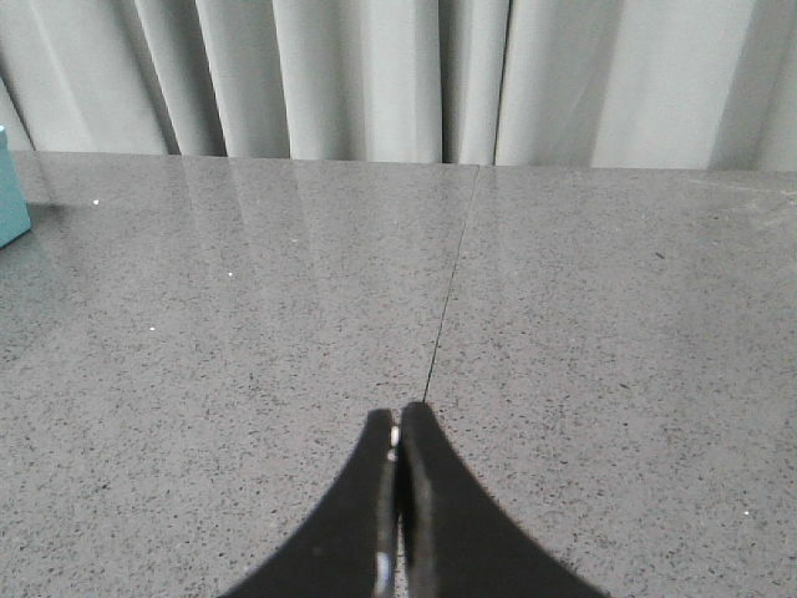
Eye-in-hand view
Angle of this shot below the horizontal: 35°
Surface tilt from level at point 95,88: 86°
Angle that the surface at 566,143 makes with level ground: 88°
